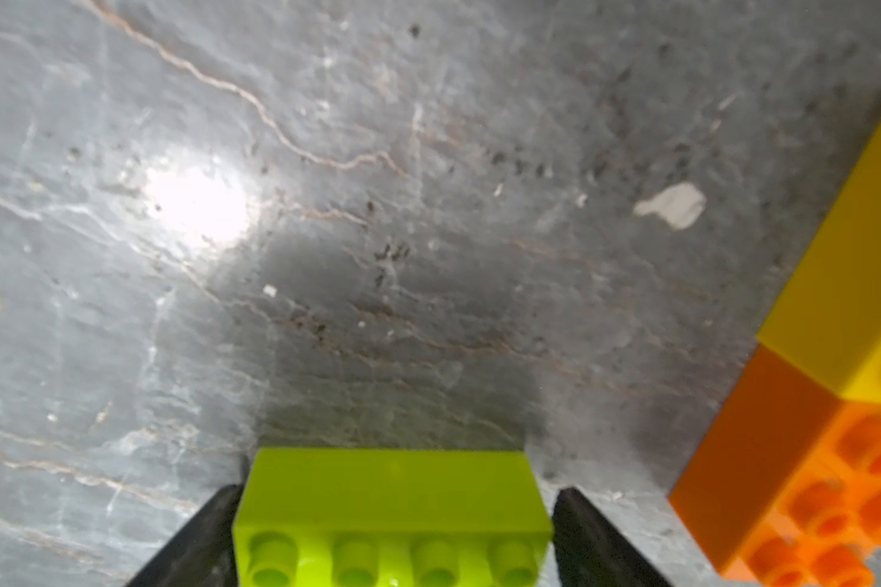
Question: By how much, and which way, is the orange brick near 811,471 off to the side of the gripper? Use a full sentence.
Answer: The left/right displacement of the orange brick near 811,471 relative to the tool tip is 3.1 in to the right.

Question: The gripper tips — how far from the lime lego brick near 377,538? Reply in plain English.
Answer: Straight-line range from the fingertips to the lime lego brick near 377,538: 0.7 in.

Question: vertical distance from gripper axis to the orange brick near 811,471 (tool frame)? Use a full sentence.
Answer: The vertical component of the orange brick near 811,471's offset from the gripper axis, in the wrist image, is 0.8 in up.

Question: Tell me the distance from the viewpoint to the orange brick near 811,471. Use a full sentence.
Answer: The orange brick near 811,471 has a depth from the camera of 3.2 in.

